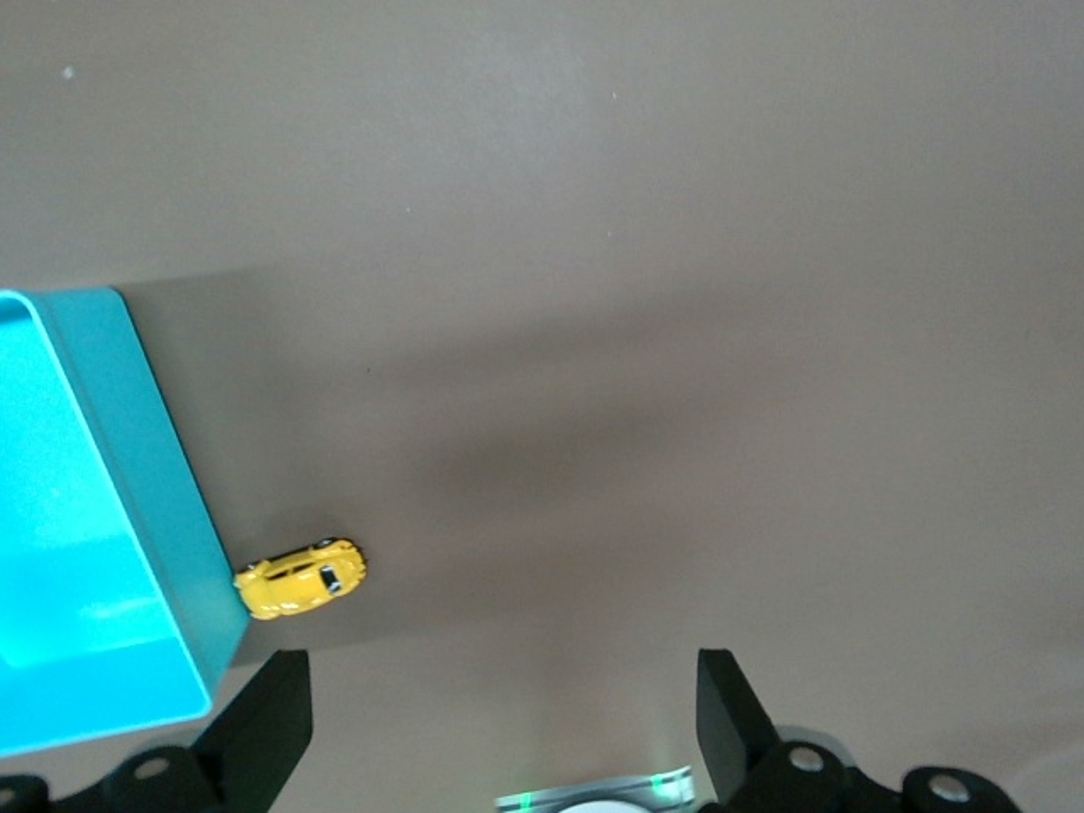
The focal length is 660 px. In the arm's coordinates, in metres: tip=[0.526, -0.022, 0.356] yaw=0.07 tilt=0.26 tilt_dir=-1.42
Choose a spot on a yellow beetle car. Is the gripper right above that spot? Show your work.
Yellow beetle car: pixel (295, 583)
Going straight down, the gripper lands at: (521, 334)
Gap right in the image ≈ -0.194 m
Gap up in the image ≈ -0.197 m
Image right, in the arm's axes = (cos(yaw), sin(yaw)) = (cos(0.07), sin(0.07)) = (0.998, 0.070)
Image up, in the arm's axes = (-sin(yaw), cos(yaw)) = (-0.070, 0.998)
Move = gap right × image right + gap up × image up = -0.194 × (0.998, 0.070) + (-0.197) × (-0.070, 0.998) = (-0.180, -0.210) m
Target = tip + move = (0.526, -0.022) + (-0.180, -0.210) = (0.346, -0.232) m
Distance to move = √((-0.180)² + (-0.210)²) = 0.277 m
Lined up (within 0.02 m)? 0.277 ≥ 0.02, so no
